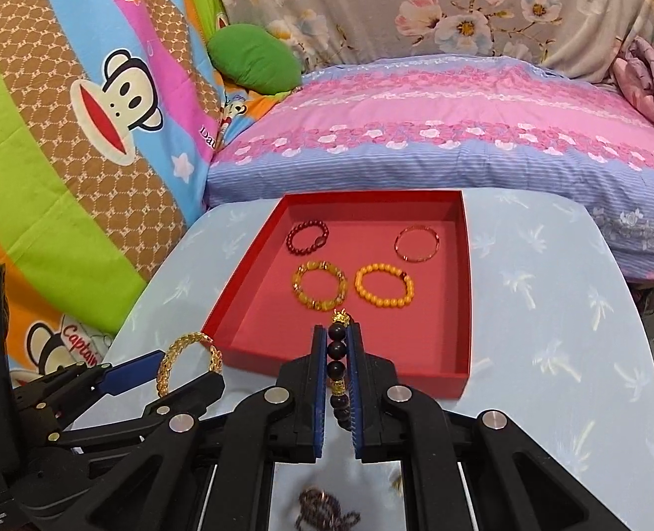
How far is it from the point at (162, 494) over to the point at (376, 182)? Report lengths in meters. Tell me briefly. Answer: Just about 0.507 m.
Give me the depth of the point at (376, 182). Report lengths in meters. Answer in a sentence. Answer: Its depth is about 0.500 m.
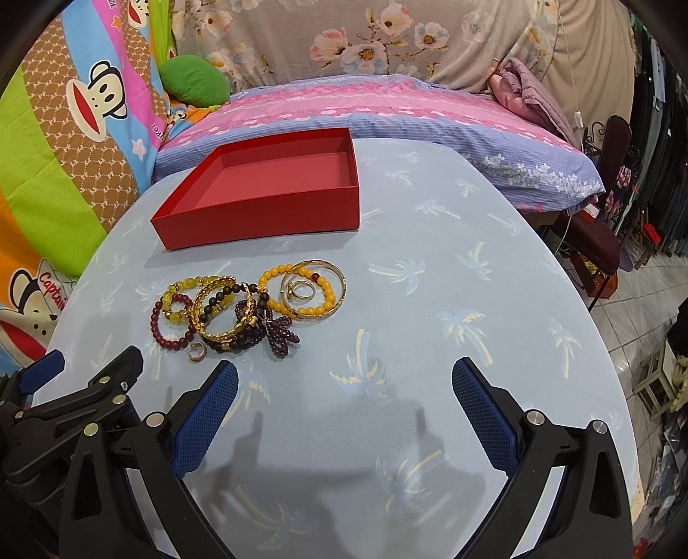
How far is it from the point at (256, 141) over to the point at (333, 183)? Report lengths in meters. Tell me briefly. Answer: Just about 0.188 m.
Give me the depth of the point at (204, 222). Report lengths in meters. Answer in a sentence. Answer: Its depth is about 0.253 m.
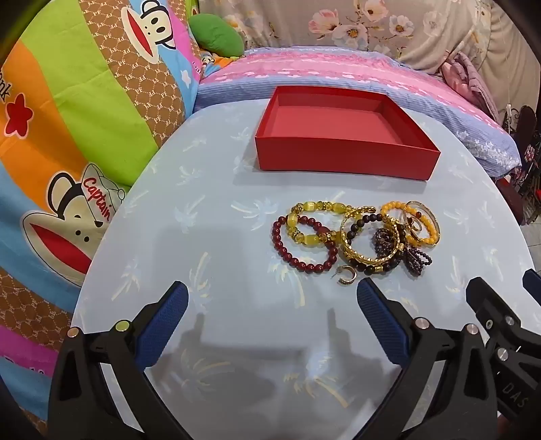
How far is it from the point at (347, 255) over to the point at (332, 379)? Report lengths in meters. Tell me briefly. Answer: Just about 0.107 m.
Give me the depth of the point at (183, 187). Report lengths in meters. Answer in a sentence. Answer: Its depth is about 0.263 m.
